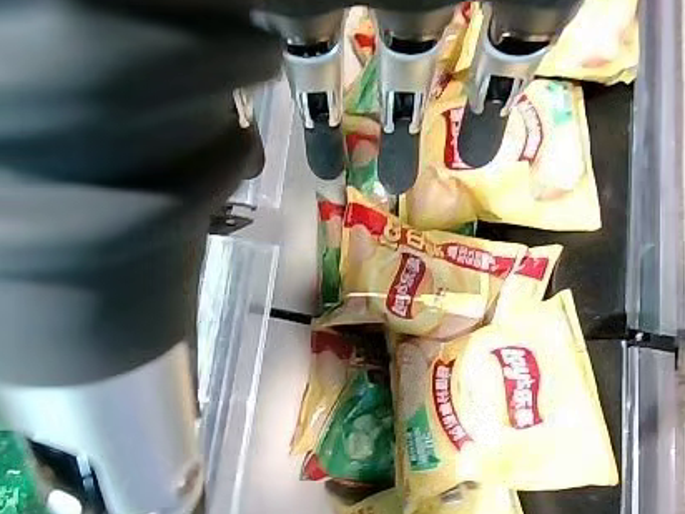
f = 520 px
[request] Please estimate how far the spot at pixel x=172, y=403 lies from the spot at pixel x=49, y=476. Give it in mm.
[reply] around 19 millimetres
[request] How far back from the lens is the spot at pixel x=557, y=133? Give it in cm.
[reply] around 51.4 centimetres
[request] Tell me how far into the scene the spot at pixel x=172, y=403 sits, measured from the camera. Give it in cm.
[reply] around 7.0 centimetres
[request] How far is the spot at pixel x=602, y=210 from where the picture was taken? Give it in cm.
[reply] around 49.2 centimetres
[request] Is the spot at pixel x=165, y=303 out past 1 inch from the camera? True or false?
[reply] true
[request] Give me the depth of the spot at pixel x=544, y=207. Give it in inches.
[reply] around 20.1 inches
